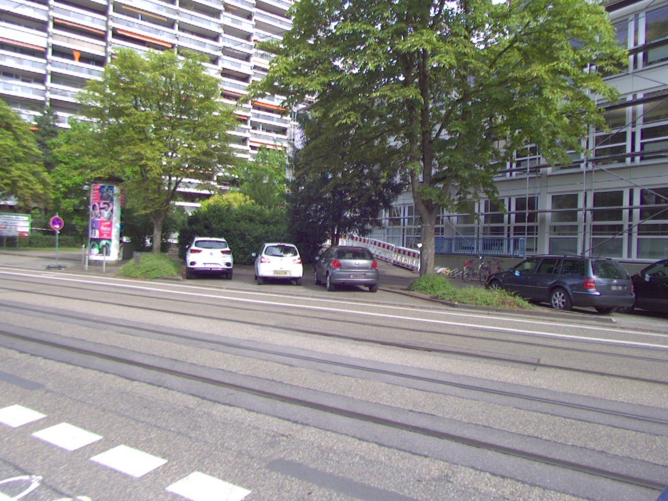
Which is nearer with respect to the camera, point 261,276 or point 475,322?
point 475,322

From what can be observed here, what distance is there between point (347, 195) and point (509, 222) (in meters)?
12.1

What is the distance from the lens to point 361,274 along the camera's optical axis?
14.9m

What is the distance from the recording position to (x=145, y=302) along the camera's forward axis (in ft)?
35.1

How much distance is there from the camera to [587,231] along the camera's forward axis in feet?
64.8

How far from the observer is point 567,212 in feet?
75.1

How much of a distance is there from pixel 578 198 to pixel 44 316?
23296 millimetres

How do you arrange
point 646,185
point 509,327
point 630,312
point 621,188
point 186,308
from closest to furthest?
point 509,327 → point 186,308 → point 630,312 → point 646,185 → point 621,188

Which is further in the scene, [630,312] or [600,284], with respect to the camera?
[630,312]

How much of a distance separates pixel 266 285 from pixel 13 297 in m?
7.88

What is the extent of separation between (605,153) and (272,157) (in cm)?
4258

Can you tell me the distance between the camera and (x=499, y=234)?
24.2 m

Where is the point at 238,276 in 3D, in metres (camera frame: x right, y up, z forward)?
(-4.21, -1.10, 20.56)

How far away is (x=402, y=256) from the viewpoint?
26.8 meters

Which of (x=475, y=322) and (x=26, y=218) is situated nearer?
(x=475, y=322)

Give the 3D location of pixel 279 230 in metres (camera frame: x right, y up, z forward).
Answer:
(-2.88, 1.01, 24.41)

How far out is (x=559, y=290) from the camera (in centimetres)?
1251

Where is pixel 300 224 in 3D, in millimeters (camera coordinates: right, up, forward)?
(-1586, 1196, 22178)

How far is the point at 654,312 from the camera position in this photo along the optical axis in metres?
13.8

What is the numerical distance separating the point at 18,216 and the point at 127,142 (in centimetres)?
2635

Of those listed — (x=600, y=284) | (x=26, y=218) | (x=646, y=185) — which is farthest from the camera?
(x=26, y=218)

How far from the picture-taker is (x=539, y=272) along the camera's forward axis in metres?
13.3

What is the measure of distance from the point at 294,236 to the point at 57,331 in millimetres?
16804
